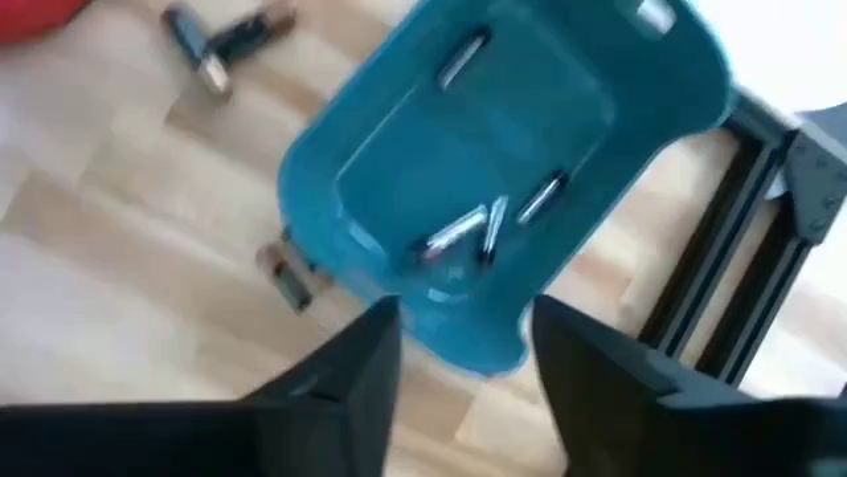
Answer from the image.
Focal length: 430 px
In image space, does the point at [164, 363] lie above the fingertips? no
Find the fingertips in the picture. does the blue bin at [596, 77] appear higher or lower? higher
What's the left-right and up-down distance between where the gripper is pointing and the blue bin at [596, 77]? 0.099m right and 0.057m up
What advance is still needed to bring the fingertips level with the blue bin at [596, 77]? 0.205m
